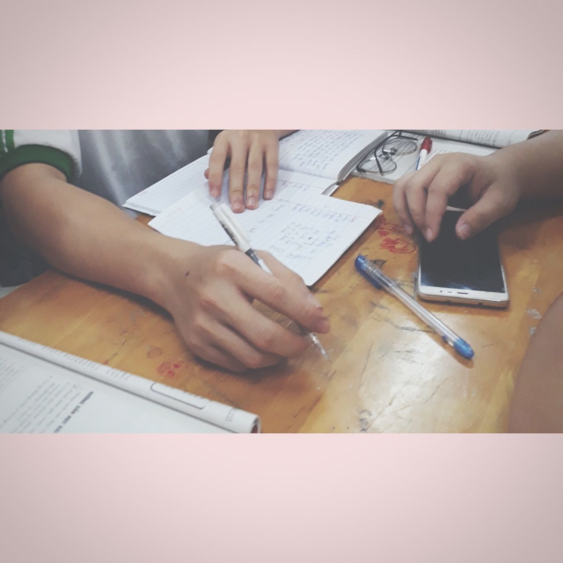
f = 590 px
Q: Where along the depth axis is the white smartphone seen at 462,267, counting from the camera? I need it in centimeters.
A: About 48.6 cm.
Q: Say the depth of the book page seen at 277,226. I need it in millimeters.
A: Around 551 mm.
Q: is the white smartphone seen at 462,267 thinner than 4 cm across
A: no
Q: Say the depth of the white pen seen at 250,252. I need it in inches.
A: The depth is 17.3 in.
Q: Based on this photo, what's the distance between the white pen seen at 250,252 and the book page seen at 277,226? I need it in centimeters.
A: About 11.6 cm apart.
